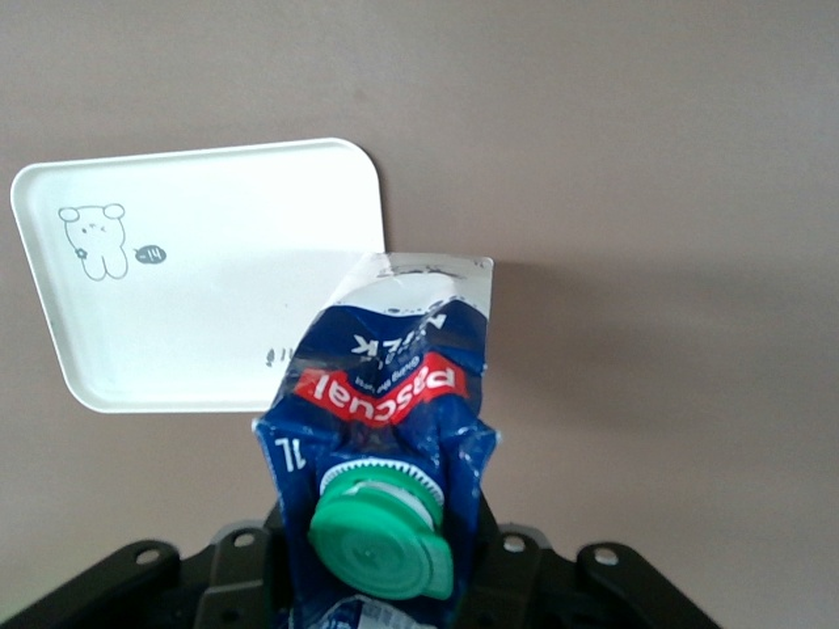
[request] Checking: how far is the green cap from my camera right now, in m? Answer in a sentence.
[reply] In camera coordinates, the green cap has a depth of 0.103 m.
[request] Tell me the width of the green cap in the real world. Measure in m. Answer in a sentence.
[reply] For the green cap, the width is 0.028 m.
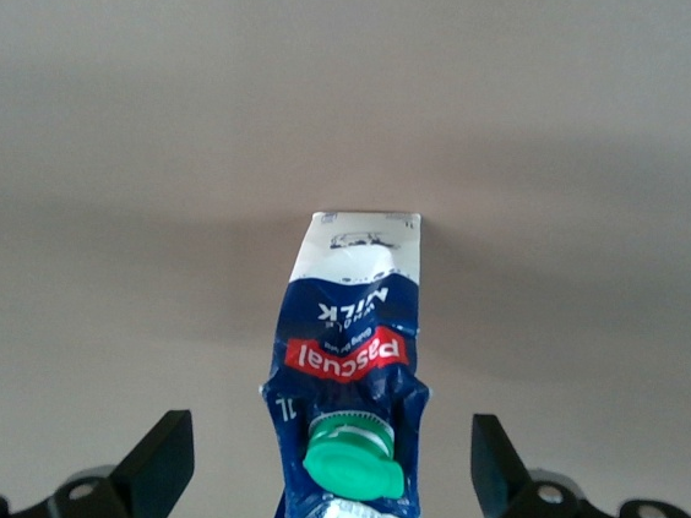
[request] Checking: how far is the green cap from my camera right now, in m? Answer in a sentence.
[reply] In camera coordinates, the green cap has a depth of 0.152 m.
